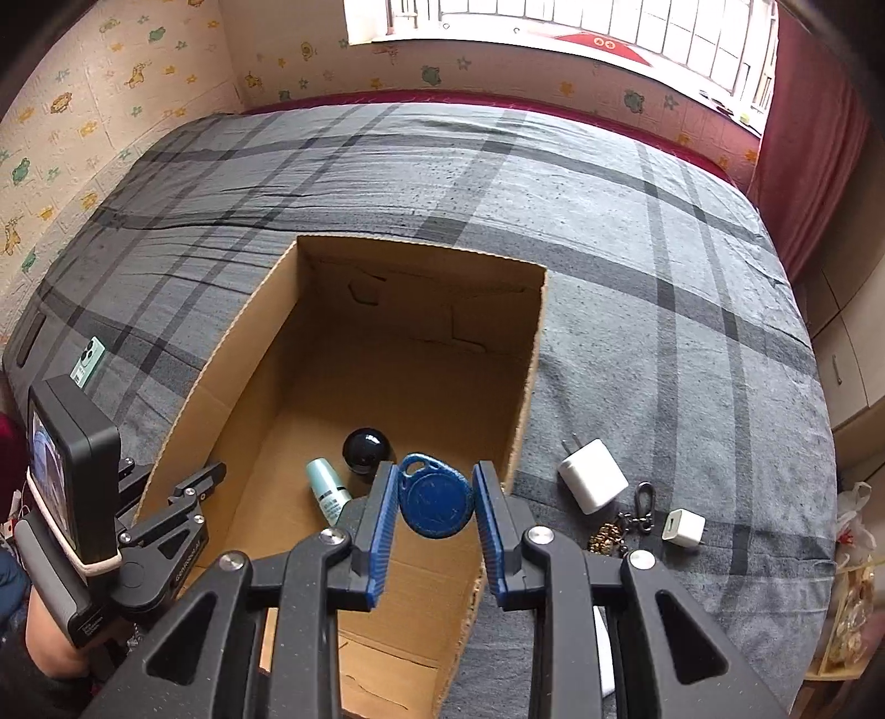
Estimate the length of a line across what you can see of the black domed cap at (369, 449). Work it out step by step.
True size ≈ 3.7 cm
Endpoints: (349, 467), (385, 435)
Apparent size = √((385 − 349)² + (467 − 435)²) = 48 px
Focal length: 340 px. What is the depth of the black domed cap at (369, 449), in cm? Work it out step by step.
Distance from the camera = focal length × true size ÷ apparent size = 340 × 3.7 ÷ 48 = 26.2 cm
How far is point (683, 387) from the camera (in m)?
0.295
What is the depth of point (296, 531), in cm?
24.9
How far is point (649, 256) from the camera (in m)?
0.389
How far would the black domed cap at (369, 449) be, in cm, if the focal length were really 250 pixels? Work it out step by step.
Distance from the camera = focal length × true size ÷ apparent size = 250 × 3.7 ÷ 48 = 19.3 cm
